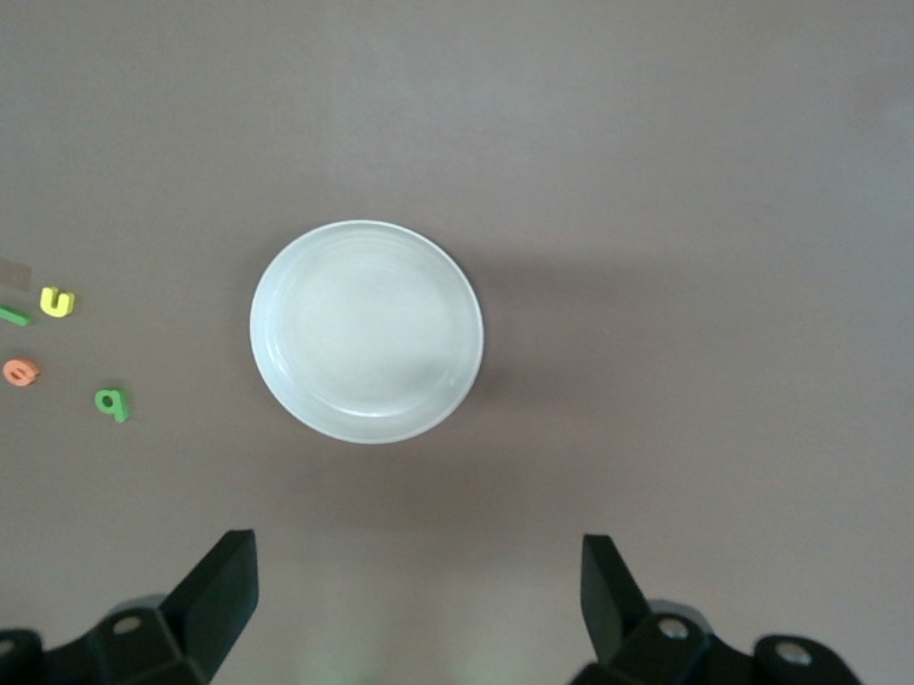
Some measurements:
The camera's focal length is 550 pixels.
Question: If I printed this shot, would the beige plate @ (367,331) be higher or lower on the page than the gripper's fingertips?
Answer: Higher

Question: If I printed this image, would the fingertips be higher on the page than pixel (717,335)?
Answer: No

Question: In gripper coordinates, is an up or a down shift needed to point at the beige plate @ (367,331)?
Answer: up

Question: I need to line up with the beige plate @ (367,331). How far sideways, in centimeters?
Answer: left 6.9

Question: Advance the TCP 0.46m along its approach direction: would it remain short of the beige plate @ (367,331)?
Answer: No

